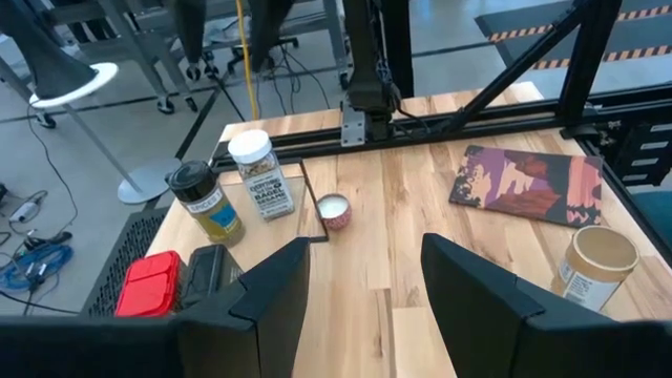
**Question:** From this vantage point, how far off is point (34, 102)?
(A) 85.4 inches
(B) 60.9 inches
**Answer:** (B)

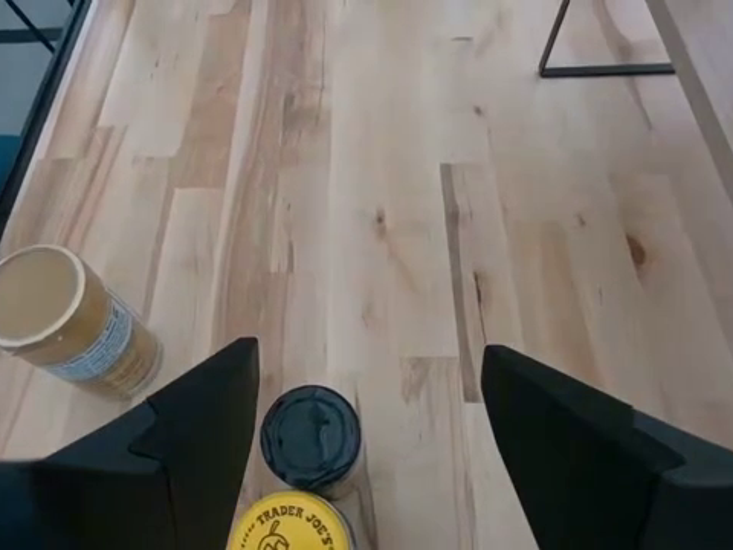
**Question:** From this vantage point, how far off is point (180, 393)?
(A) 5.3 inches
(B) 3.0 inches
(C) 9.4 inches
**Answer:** (B)

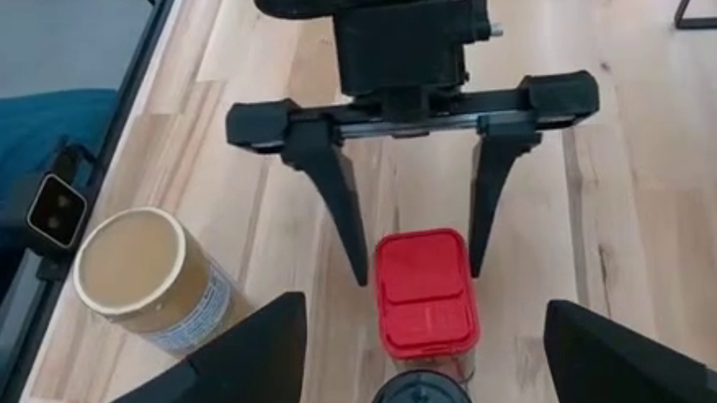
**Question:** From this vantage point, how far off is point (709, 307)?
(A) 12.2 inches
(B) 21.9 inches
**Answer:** (A)

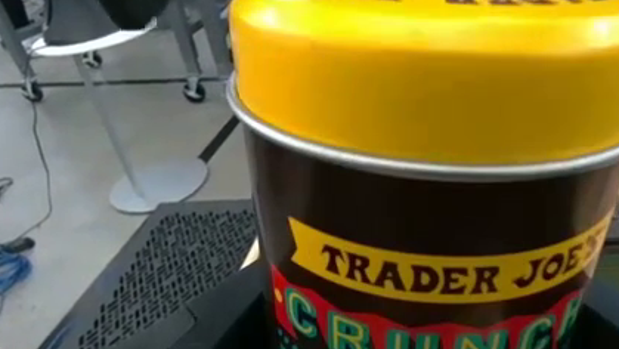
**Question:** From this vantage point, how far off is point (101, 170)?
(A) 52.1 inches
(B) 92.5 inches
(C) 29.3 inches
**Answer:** (B)

